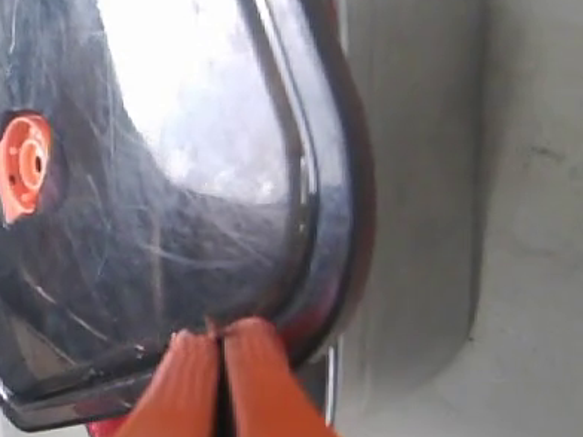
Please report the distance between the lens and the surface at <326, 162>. ~12.8 cm
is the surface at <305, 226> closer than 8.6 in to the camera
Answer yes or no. Yes
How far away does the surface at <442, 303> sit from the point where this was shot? ~19.0 cm
